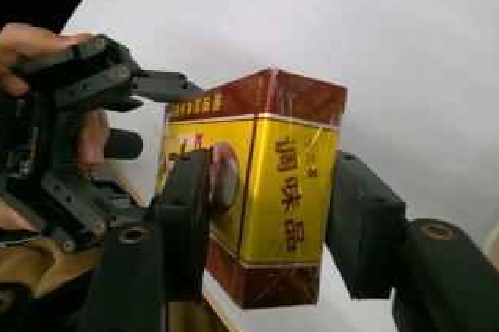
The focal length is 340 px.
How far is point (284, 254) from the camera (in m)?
0.10
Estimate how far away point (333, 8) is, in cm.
30.4
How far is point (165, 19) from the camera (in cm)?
40.2
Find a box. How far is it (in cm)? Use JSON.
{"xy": [264, 119], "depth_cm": 9.3}
